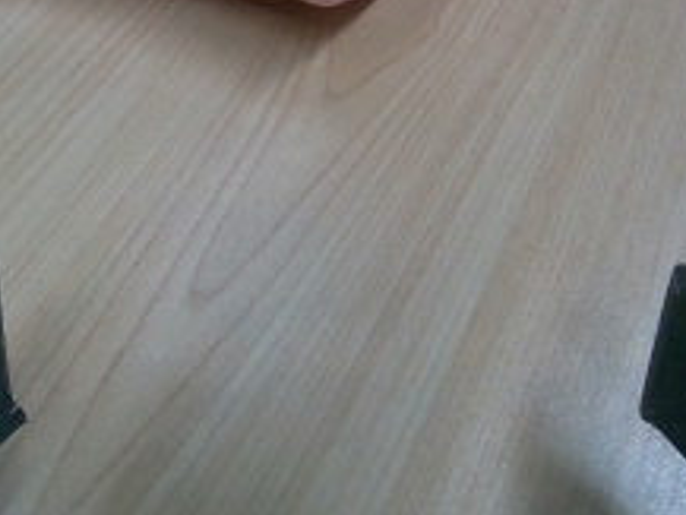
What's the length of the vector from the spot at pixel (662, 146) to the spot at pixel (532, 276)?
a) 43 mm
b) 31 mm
a) 43 mm
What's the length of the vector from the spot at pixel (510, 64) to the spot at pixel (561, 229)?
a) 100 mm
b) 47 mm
b) 47 mm
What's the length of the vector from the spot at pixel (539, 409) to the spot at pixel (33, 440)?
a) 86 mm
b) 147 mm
a) 86 mm
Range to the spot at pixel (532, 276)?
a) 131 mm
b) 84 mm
a) 131 mm
